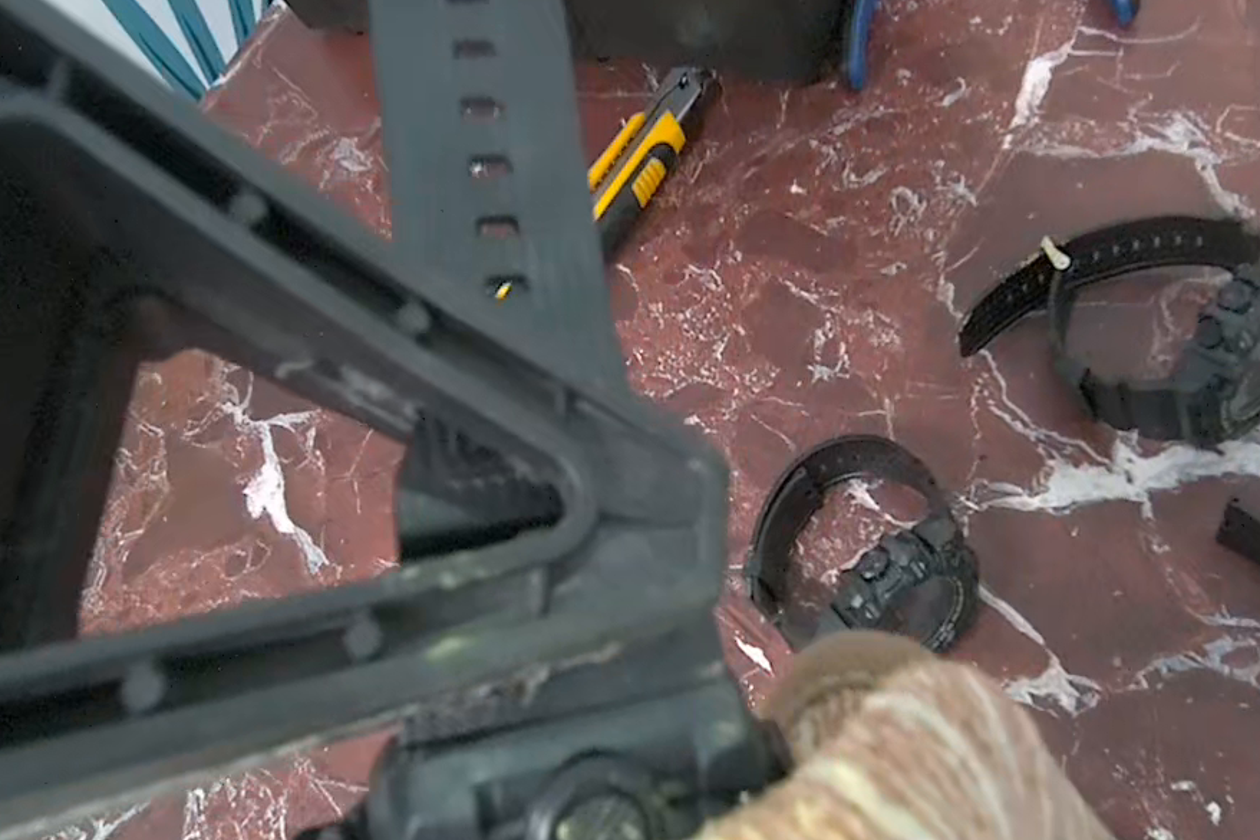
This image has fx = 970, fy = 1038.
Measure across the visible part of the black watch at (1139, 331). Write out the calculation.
Physical size ≈ 7.8 cm
Edge pixels: (1098, 419), (1194, 218)
Apparent size = √((1194 − 1098)² + (419 − 218)²) = 223 px
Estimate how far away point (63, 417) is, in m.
0.09
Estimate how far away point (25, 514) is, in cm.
8.3
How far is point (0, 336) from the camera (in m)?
0.07
